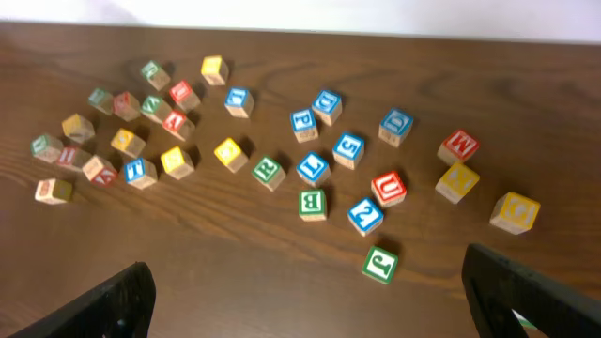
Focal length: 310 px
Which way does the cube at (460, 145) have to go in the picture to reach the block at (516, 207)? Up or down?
Down
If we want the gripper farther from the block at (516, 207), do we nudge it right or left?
Left
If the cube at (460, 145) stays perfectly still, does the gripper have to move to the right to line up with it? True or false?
True
